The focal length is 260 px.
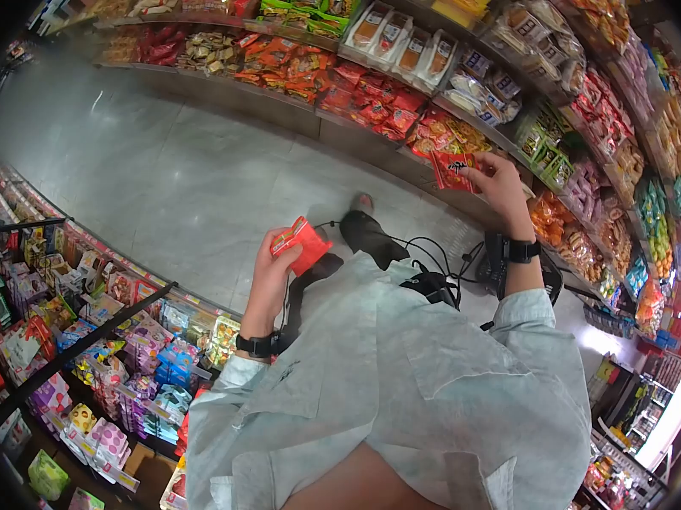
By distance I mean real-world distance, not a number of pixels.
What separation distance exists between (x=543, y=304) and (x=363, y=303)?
296mm

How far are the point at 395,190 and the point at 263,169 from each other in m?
0.751

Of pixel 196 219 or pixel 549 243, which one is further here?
pixel 196 219

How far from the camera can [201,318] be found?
3.956 feet

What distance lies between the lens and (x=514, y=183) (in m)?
0.345

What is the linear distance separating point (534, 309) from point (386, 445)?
31.7cm

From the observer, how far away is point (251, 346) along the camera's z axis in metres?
0.390

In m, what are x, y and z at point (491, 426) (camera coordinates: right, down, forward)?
(0.136, 0.157, 0.171)

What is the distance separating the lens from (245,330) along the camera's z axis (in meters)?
0.391

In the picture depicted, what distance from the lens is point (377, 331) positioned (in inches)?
14.53

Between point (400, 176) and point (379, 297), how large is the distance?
117.0 centimetres

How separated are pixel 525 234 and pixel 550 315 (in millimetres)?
138

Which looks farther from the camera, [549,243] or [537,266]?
[549,243]

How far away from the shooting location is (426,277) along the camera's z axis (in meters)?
0.456

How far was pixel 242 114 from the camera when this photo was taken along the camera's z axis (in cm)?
129.2

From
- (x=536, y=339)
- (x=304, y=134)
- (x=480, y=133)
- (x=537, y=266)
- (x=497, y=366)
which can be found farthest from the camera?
(x=304, y=134)

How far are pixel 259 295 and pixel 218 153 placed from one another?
4.079 feet

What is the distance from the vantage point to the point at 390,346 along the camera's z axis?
32.5cm

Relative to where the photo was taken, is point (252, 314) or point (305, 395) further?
point (252, 314)

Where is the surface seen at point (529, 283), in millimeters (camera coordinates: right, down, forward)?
(301, 46, 336)

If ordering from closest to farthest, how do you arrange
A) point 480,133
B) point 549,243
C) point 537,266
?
point 537,266 → point 480,133 → point 549,243

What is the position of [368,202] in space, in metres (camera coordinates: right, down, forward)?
(0.145, -0.273, 1.326)

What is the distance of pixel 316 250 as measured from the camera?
0.431 metres
